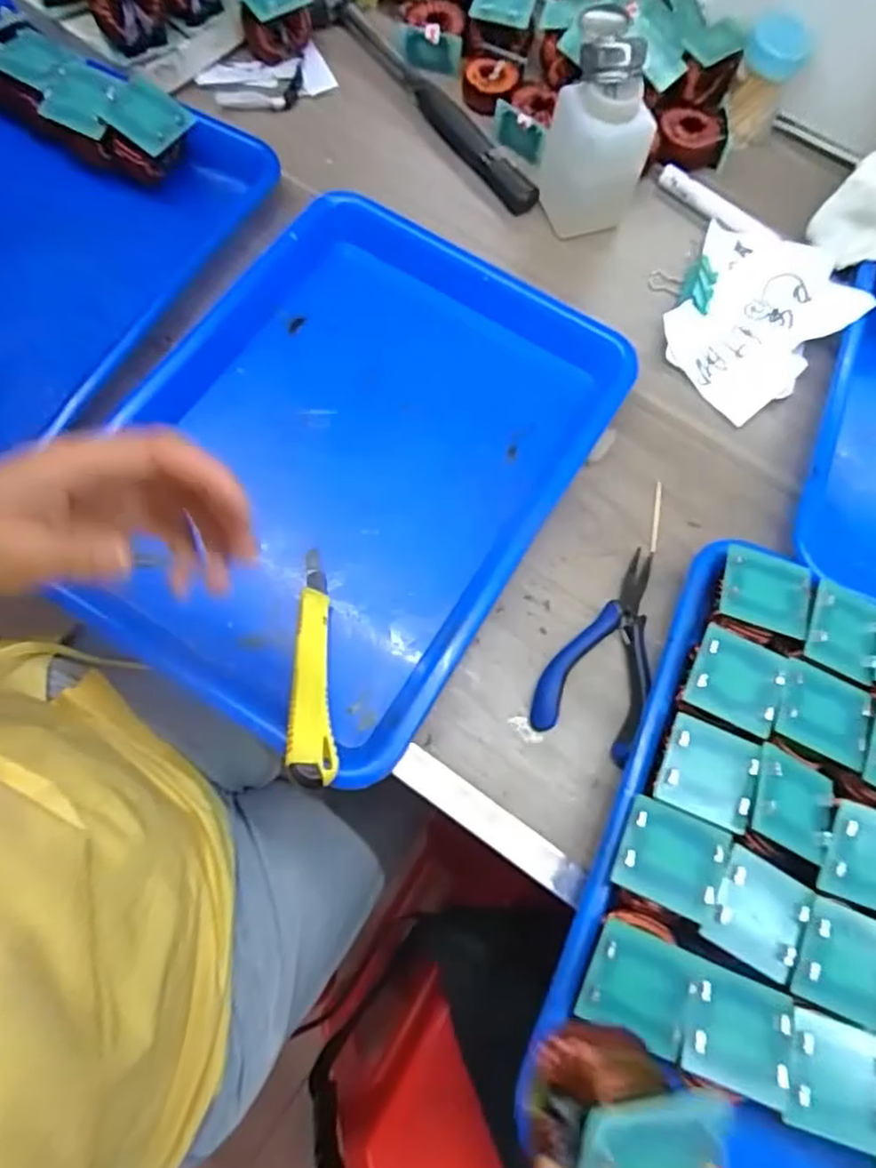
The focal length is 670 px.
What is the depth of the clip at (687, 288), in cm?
48.3
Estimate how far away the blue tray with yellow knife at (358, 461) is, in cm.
41.6
